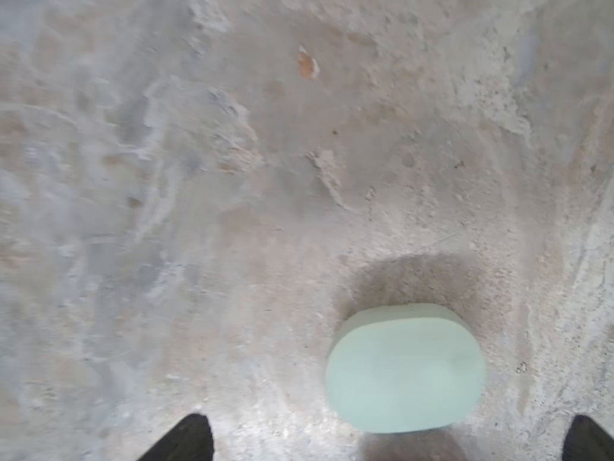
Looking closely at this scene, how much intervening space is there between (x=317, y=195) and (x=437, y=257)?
56 millimetres

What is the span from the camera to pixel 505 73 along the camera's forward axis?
0.148m

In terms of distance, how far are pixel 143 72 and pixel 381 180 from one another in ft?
0.337

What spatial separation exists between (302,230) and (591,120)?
0.128m

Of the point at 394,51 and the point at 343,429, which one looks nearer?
the point at 394,51

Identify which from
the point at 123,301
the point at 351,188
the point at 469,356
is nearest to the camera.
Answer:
the point at 469,356

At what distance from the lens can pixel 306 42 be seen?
15.9cm

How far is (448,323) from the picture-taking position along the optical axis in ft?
0.469

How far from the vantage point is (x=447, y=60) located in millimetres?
151

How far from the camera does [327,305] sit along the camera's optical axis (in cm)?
17.2

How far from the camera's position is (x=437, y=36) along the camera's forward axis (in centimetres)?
15.1

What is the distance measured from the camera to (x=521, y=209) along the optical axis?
0.155 m

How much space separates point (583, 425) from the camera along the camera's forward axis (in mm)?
81

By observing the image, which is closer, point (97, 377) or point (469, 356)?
point (469, 356)

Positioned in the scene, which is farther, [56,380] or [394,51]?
[56,380]

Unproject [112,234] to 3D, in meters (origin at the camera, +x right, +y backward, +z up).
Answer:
(-0.076, -0.181, -0.001)

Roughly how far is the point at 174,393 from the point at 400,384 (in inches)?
3.84

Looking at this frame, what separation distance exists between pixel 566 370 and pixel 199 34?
0.669 feet

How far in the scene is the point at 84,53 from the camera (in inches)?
6.83

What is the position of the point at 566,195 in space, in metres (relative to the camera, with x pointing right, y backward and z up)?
(0.110, -0.151, 0.013)

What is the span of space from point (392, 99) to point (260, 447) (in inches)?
5.84

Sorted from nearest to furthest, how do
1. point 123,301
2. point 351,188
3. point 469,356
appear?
point 469,356 → point 351,188 → point 123,301

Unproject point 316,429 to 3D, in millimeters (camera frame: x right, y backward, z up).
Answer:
(6, -180, -79)
